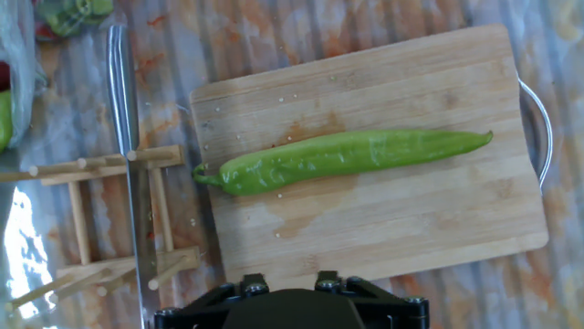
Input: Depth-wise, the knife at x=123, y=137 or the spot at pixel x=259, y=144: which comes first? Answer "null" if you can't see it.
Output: The knife at x=123, y=137 is nearer the lens.
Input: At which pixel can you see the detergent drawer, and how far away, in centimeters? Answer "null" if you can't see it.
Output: null
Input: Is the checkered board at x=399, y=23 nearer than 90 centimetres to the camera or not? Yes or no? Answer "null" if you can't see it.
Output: null
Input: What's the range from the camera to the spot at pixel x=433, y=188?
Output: It's about 42.9 centimetres away.
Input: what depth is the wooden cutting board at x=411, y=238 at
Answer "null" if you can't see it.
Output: Depth: 43.1 centimetres.
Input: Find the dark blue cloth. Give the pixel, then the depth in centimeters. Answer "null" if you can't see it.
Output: null
